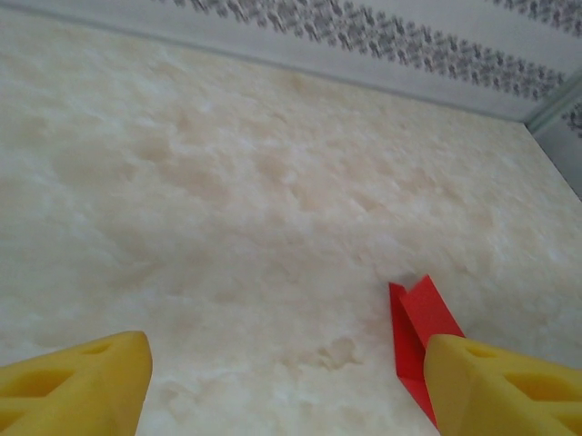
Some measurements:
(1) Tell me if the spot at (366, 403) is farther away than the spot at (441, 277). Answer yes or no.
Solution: no
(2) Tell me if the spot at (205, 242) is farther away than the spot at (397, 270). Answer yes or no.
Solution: no
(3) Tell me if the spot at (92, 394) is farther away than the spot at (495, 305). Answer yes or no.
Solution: no
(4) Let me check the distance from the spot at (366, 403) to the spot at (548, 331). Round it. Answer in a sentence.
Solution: A straight line from the spot at (366, 403) to the spot at (548, 331) would be 29 centimeters long.
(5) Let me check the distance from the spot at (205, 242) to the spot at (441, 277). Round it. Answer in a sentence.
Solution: A string stretched from the spot at (205, 242) to the spot at (441, 277) would measure 28 centimeters.
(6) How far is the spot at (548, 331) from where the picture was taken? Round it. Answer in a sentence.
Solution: The picture puts the spot at (548, 331) at a depth of 44 centimeters.
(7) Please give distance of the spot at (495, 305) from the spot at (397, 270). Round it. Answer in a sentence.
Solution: Measured in 3D, the distance from the spot at (495, 305) to the spot at (397, 270) is 14 centimeters.
